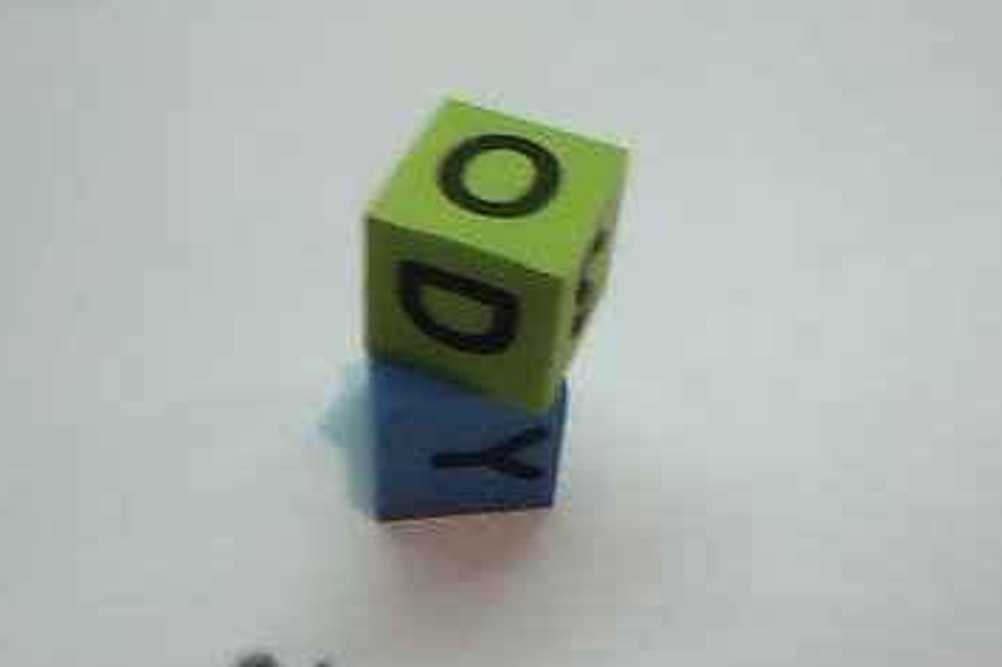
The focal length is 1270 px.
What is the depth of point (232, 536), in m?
0.35
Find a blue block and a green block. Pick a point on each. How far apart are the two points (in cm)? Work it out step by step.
Blue block: pixel (457, 451), depth ≈ 33.4 cm
Green block: pixel (493, 215), depth ≈ 29.8 cm
Difference in the image plane ≈ 6.3 cm
Depth difference = 33.4 - 29.8 = 3.6 cm
Straight-line distance = √(difference in the image plane² + depth difference²) = √(6.3² + 3.6²) = 7.3 cm
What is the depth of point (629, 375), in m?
0.39
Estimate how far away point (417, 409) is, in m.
0.32
